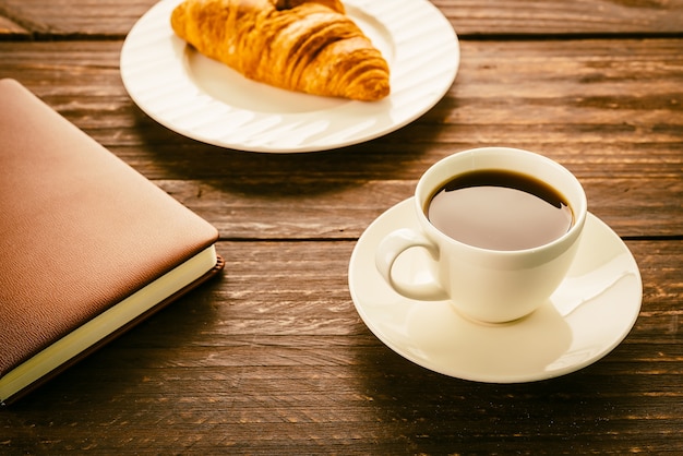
Q: What distance separates the cup handle @ <393, 254> from the camera in centimeters? Tell me briefly.
A: I'd estimate 54.3 centimetres.
Q: Out of pixel <339, 152> and the white ceramic cup @ <478, 265>, which one is the farther away? Tell me briefly.
A: Farther: pixel <339, 152>
Q: Give me the depth of the white saucer @ <504, 345>. Answer in centimeters. Tell me briefly.
A: Around 55.3 centimetres.
